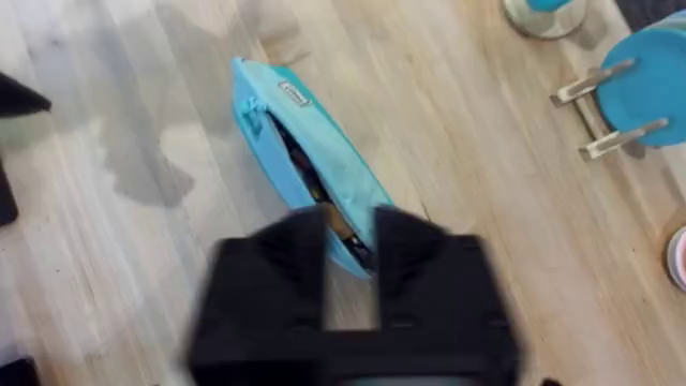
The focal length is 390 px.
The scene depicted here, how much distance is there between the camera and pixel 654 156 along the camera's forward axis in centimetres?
44.1

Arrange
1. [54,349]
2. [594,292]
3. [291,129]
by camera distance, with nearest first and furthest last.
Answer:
[291,129]
[54,349]
[594,292]

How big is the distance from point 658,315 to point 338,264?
1.135 ft

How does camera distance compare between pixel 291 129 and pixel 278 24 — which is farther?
pixel 278 24

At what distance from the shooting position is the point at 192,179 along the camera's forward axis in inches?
15.92

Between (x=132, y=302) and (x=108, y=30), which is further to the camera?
(x=108, y=30)

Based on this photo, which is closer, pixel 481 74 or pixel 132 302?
pixel 132 302

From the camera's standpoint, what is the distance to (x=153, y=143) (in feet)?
1.335

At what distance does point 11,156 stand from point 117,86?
124 millimetres

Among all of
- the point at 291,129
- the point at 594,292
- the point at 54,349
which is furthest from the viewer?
the point at 594,292

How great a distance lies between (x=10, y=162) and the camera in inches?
15.55

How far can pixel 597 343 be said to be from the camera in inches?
16.06

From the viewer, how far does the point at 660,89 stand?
37.2 centimetres

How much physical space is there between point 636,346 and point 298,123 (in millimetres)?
417

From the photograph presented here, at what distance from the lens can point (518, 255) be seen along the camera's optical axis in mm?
415

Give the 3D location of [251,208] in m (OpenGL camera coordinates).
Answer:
(-0.099, -0.022, -0.404)

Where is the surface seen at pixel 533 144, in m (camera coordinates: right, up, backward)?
(0.205, 0.048, -0.433)

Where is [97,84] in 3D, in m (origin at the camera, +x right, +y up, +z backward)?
(-0.264, 0.109, -0.412)

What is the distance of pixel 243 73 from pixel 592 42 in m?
0.398

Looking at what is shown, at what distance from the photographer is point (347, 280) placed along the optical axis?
15.75 inches

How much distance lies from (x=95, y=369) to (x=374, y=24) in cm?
45.4

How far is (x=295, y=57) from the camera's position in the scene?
0.430m

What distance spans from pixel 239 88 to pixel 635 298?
45.8cm
